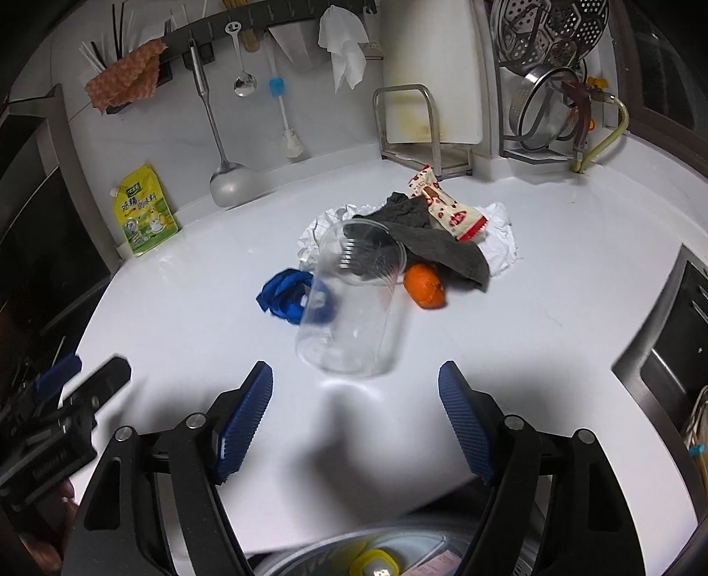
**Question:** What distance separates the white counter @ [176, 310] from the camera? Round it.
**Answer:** The depth is 11 in.

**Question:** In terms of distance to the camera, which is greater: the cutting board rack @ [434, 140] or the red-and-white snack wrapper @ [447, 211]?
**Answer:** I'd go with the cutting board rack.

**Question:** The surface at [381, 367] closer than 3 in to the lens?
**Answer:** no

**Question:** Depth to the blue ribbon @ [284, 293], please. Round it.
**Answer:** Roughly 8 in from the viewpoint.

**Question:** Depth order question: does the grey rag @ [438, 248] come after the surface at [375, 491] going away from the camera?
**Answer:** yes

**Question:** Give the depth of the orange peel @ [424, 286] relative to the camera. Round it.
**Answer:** Somewhere near 8 in.

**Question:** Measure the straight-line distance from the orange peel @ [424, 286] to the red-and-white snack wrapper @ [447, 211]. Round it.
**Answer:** Approximately 3 in.

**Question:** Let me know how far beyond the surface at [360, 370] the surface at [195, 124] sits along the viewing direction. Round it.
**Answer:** It's 8 in farther away.

